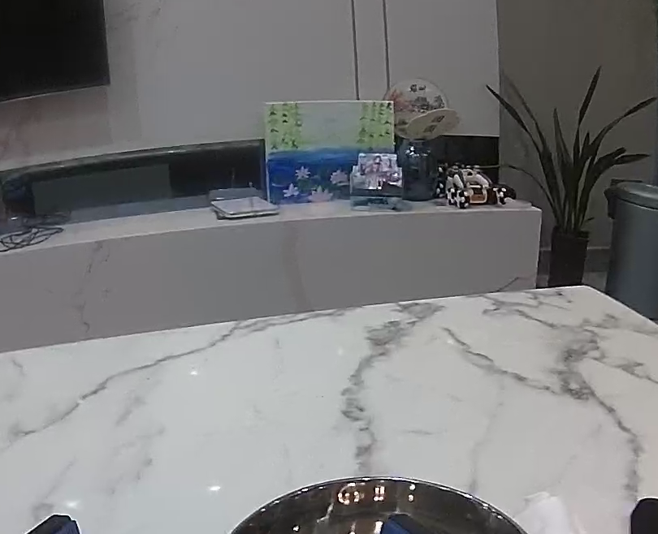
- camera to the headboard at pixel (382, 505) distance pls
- This photo doesn't show any headboard.
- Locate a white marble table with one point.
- (221, 410)
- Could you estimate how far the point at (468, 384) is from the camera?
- 47.7 centimeters.
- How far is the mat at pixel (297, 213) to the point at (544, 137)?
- I don't see the mat anywhere in the frame.
